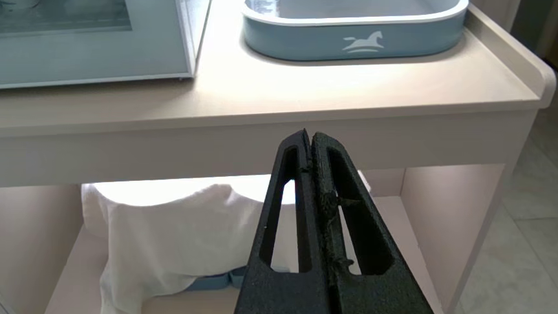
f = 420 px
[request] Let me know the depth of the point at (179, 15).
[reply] Roughly 19.7 in.
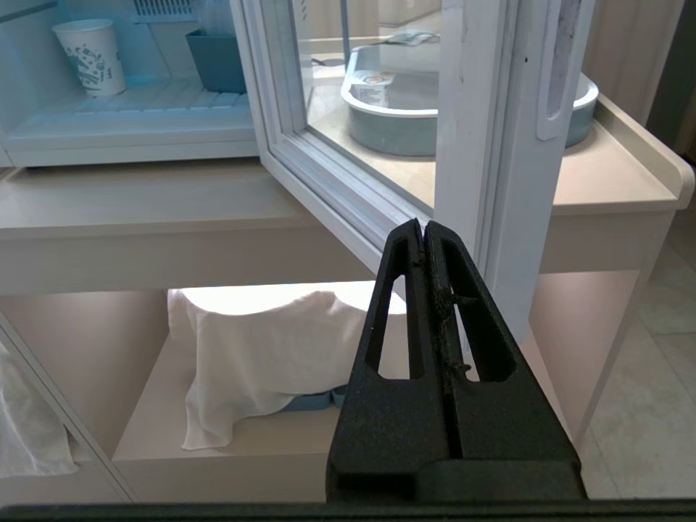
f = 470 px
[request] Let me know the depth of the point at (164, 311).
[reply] Roughly 41.7 in.
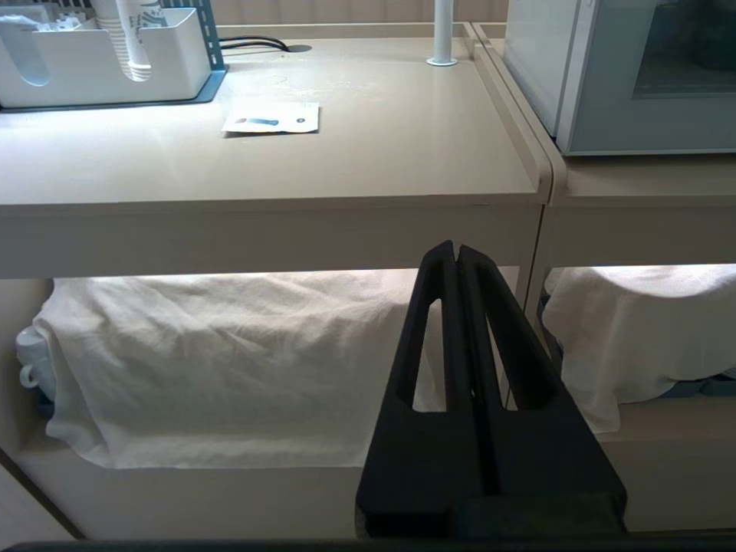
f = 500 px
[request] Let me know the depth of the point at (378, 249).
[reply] Roughly 22.5 in.
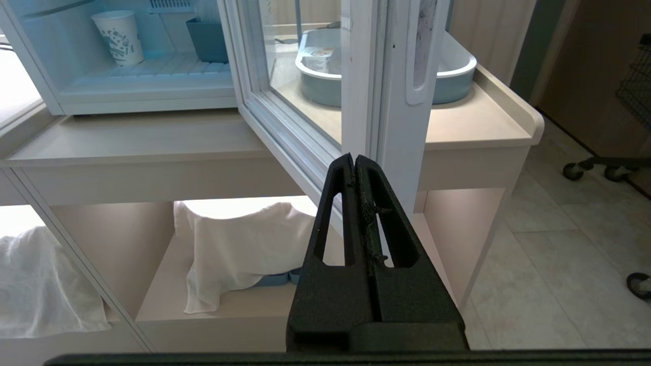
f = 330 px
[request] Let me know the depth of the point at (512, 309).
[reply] Roughly 49.4 in.
